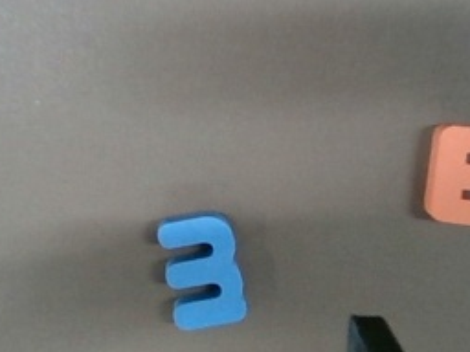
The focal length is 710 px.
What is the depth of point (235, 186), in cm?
23.7
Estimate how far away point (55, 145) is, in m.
0.237
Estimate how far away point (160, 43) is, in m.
0.234
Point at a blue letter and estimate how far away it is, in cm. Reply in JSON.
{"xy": [212, 266], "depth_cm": 23.3}
